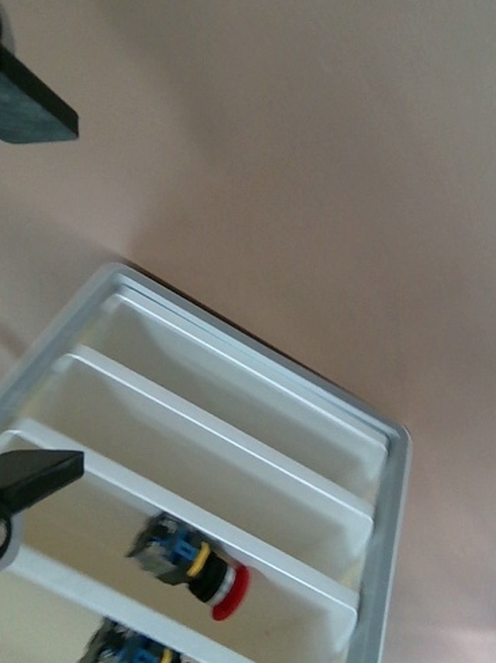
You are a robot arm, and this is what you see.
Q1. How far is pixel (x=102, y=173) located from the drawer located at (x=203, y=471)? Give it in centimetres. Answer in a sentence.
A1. It's about 22.2 cm.

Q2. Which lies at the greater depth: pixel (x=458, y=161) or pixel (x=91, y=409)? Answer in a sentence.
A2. Pixel (x=91, y=409), it's more distant.

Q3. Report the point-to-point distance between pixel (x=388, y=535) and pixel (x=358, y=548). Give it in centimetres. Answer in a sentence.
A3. It comes to 2.5 cm.

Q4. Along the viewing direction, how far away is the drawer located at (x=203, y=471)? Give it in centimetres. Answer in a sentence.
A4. It's roughly 38.1 cm from the lens.

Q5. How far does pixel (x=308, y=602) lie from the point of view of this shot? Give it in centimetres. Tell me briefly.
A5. About 34.6 cm from the camera.

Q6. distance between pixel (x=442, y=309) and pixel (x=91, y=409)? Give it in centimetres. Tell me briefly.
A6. Looks like 24.5 cm.

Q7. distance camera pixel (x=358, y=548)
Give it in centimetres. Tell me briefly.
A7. Maybe 36.9 cm.

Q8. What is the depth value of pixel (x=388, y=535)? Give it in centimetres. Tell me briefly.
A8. Approximately 35.9 cm.

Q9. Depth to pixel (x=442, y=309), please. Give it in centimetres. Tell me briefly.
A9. 34.4 cm, roughly.

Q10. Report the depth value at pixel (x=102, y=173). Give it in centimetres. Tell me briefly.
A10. Maybe 36.7 cm.

